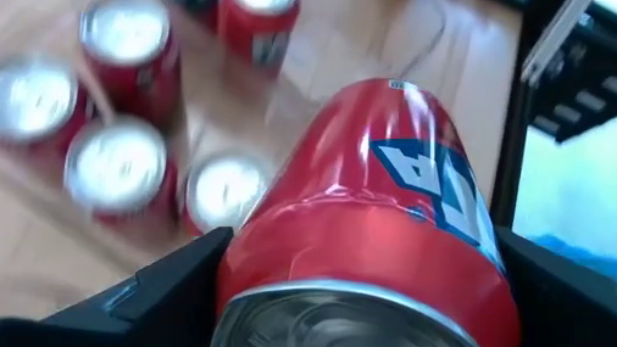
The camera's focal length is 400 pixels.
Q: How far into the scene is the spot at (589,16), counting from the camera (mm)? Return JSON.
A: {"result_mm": 543}
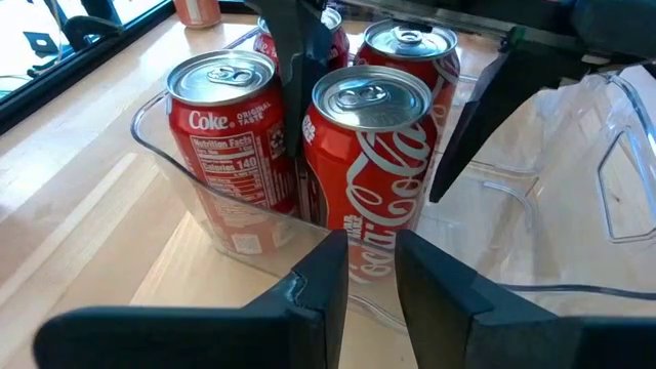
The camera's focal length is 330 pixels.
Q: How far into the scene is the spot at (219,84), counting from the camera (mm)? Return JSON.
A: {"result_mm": 156}
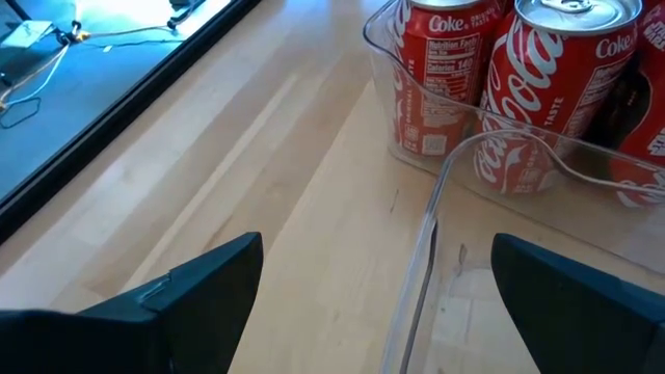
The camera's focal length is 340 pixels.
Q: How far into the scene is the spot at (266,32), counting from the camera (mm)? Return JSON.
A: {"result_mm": 462}
